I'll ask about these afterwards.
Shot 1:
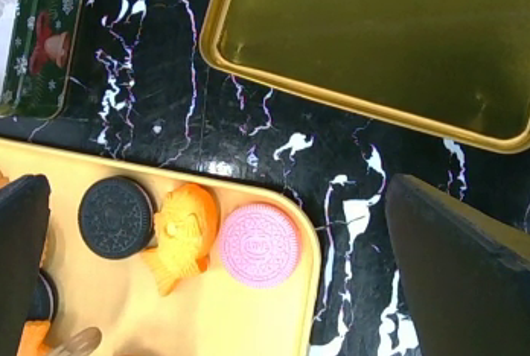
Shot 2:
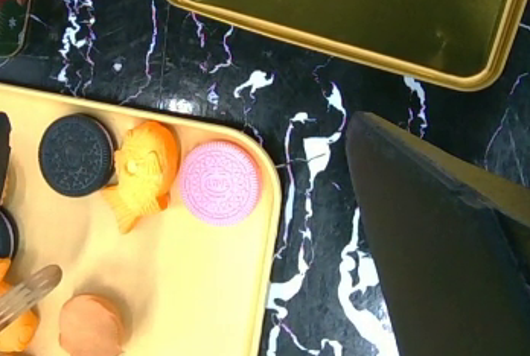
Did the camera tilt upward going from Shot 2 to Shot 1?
yes
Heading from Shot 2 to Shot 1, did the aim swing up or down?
up
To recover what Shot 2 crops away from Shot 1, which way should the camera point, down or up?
up
